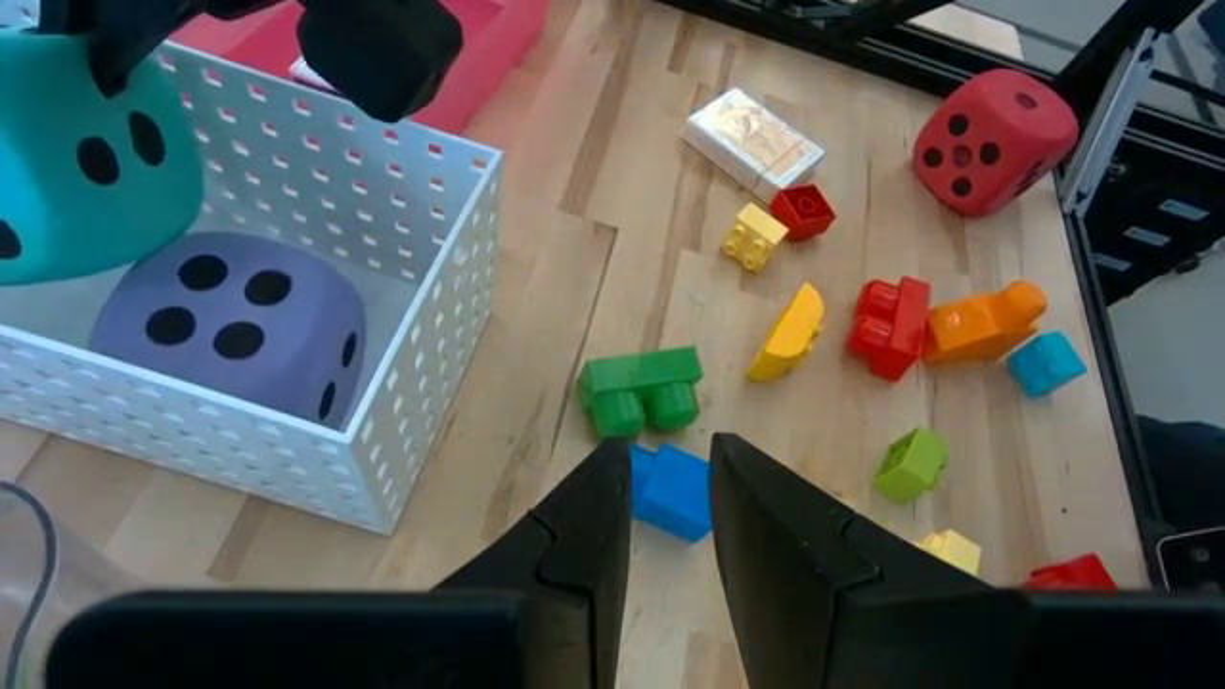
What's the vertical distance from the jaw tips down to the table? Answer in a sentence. To bring its tips level with the table, the hand must descend 8.4 in.
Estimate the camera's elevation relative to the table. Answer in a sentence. The lens's height over the table is 12.4 in.
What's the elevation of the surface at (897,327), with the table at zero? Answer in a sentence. Relative to the table, the height of the surface at (897,327) is 1.2 in.
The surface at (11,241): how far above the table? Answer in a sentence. Relative to the table, the height of the surface at (11,241) is 4.6 in.
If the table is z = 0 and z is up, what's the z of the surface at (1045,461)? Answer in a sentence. Measured up from the table, the surface at (1045,461) is at 0.0 in.
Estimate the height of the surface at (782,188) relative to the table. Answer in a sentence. Relative to the table, the height of the surface at (782,188) is 0.9 in.
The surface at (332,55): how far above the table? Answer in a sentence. The surface at (332,55) is 7.0 in above the table.
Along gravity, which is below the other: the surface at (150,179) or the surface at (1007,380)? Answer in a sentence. The one that's lower is the surface at (1007,380).
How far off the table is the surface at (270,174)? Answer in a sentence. Relative to the table, the height of the surface at (270,174) is 2.5 in.
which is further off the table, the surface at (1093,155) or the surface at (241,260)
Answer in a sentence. The one that's higher is the surface at (241,260).
